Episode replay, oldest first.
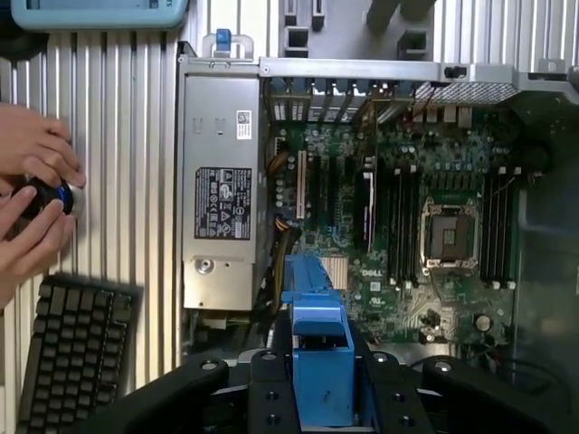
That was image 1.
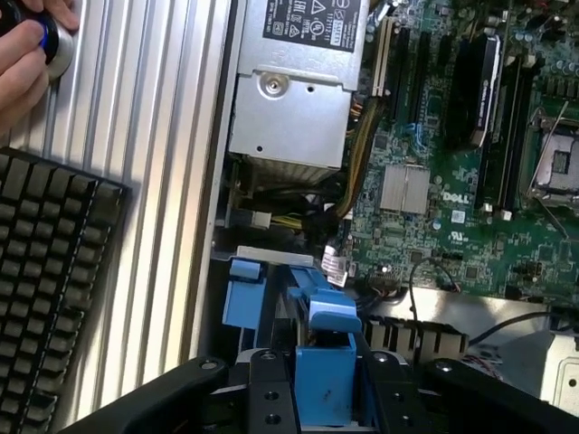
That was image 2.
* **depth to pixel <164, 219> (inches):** 14.3
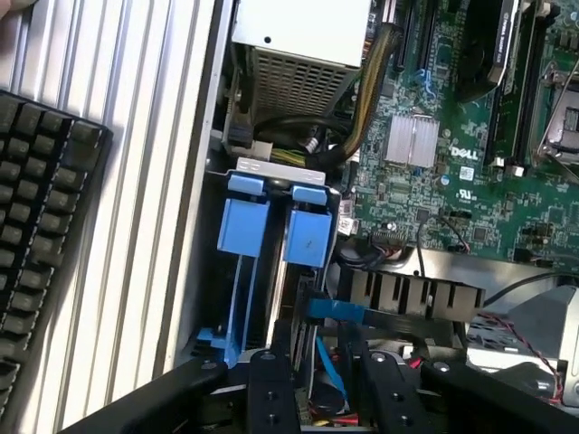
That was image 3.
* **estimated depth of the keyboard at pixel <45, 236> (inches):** 11.4
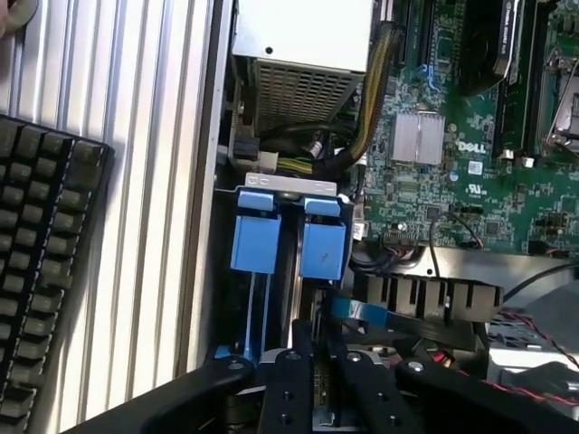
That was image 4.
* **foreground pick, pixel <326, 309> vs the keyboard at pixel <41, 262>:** pixel <326, 309>
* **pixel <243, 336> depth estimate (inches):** 8.1
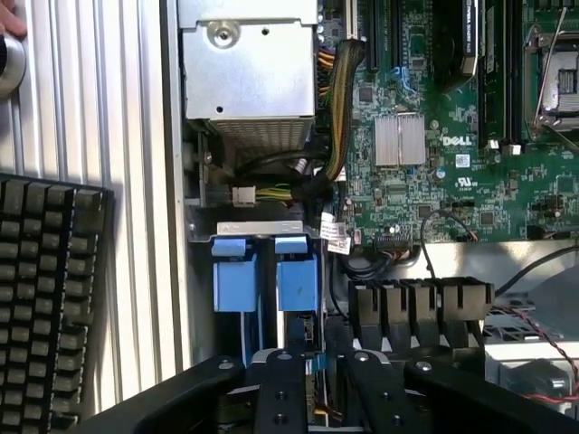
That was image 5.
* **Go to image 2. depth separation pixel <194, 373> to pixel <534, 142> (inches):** 10.1
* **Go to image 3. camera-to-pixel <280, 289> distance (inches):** 7.4
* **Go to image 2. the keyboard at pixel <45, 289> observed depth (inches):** 12.6
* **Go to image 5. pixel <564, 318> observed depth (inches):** 10.4
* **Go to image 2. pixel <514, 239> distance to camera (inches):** 13.9
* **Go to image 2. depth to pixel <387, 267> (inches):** 13.7
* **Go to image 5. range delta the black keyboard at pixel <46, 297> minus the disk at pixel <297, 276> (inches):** 4.7
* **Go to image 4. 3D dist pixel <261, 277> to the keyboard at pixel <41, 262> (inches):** 8.0
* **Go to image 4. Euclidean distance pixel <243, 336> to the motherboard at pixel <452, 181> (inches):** 9.1
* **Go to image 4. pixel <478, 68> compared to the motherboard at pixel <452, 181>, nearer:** pixel <478, 68>
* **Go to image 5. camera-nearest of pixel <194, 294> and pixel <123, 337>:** pixel <194, 294>
